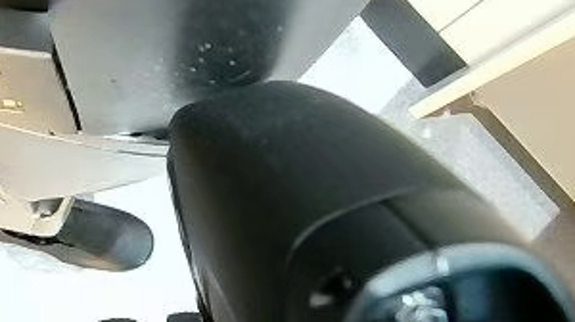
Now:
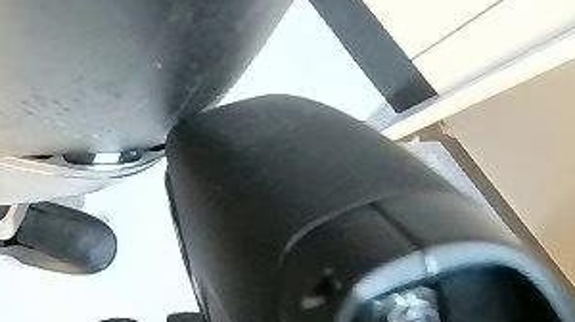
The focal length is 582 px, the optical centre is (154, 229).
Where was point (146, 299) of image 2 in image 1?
[185, 291]
